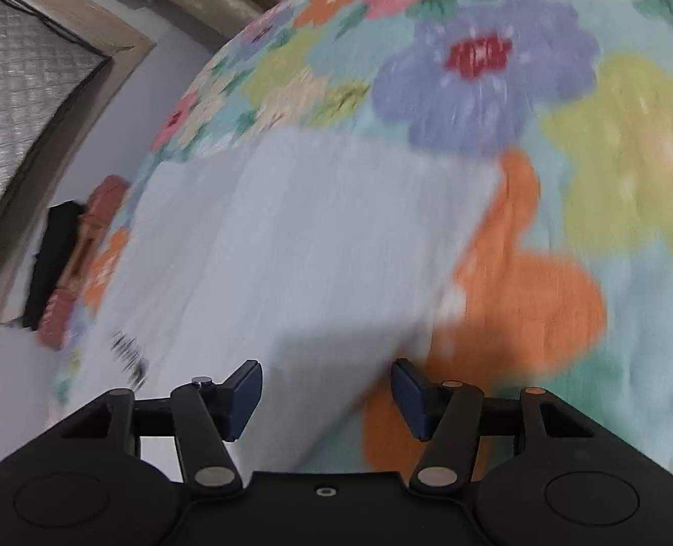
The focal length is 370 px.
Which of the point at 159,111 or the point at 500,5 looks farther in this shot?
the point at 159,111

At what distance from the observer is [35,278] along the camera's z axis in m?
0.655

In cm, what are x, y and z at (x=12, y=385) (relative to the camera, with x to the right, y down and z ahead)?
(-91.6, 31.1, 73.5)

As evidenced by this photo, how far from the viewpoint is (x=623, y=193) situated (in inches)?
4.15

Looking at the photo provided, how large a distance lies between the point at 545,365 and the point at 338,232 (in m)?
0.121

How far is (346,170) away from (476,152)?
8.1 centimetres

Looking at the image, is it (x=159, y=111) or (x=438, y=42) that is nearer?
(x=438, y=42)

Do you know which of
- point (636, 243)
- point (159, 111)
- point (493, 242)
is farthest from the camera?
point (159, 111)

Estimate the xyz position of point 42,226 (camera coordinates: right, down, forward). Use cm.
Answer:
(-82.3, -14.1, 81.4)

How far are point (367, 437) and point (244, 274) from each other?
5.57 inches

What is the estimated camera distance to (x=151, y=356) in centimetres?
28.9

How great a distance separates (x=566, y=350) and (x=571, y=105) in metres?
0.108

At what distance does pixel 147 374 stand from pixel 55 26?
4.042 ft

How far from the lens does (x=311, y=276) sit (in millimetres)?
192

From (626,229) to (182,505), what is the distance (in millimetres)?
145

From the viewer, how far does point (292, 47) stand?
1.353 feet

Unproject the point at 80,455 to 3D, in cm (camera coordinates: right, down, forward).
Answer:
(-4.8, 3.4, 5.2)

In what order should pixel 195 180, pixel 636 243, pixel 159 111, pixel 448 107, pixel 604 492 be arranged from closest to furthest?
pixel 604 492
pixel 636 243
pixel 448 107
pixel 195 180
pixel 159 111

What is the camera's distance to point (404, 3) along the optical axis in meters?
0.270

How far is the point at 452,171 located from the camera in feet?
0.521

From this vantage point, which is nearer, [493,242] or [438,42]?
[493,242]

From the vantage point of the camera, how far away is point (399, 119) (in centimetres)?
20.0

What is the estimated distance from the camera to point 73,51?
795 millimetres
